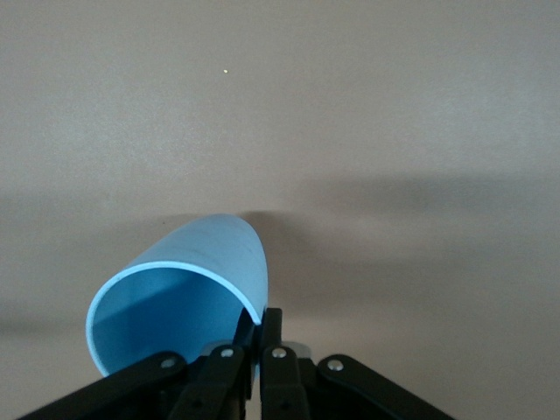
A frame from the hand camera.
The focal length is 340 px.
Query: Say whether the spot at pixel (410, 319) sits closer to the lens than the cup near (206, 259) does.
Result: no
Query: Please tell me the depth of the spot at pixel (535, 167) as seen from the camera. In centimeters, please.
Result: approximately 27.9 cm
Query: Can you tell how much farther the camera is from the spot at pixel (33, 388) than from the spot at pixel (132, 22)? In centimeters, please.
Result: approximately 4.4 cm
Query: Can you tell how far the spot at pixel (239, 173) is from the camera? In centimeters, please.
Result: approximately 28.0 cm
